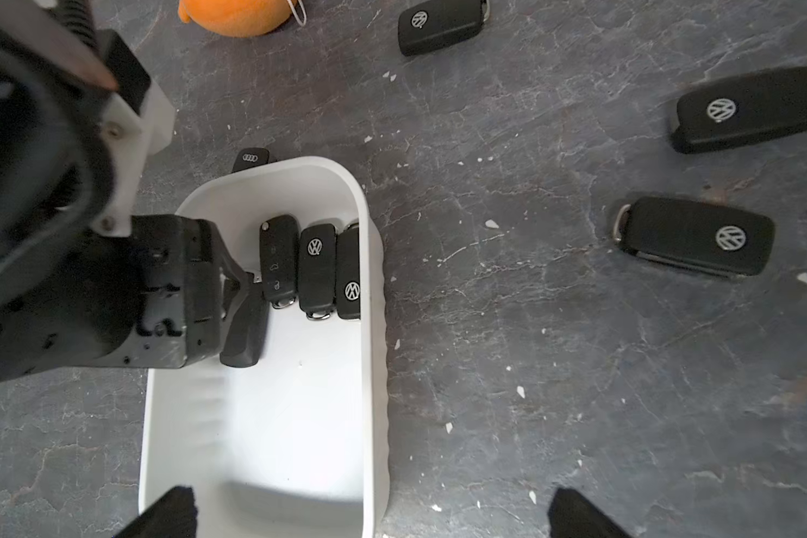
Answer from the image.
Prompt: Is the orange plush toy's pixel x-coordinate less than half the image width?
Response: yes

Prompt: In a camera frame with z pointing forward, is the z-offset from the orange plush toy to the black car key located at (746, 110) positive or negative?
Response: negative

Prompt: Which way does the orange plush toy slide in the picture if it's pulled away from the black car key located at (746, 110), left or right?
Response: left

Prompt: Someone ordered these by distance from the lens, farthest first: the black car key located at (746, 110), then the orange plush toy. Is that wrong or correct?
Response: wrong

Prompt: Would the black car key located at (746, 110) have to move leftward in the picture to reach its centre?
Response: yes

